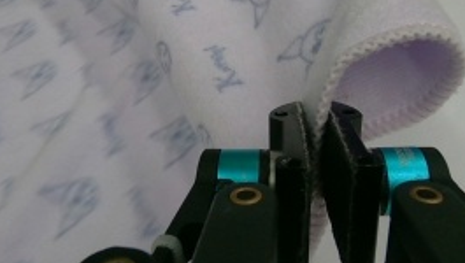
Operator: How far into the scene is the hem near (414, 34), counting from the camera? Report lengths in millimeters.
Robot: Depth: 96 mm.
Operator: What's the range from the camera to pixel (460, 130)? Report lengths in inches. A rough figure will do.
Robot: The camera is 7 in from pixel (460, 130).
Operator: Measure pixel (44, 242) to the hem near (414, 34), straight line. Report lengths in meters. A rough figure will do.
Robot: Roughly 0.19 m in a straight line.
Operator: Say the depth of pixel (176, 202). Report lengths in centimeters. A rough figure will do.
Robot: About 19 cm from the camera.
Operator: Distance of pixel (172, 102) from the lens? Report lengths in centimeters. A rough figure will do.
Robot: 23 cm or so.
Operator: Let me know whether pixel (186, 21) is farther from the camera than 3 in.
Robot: yes
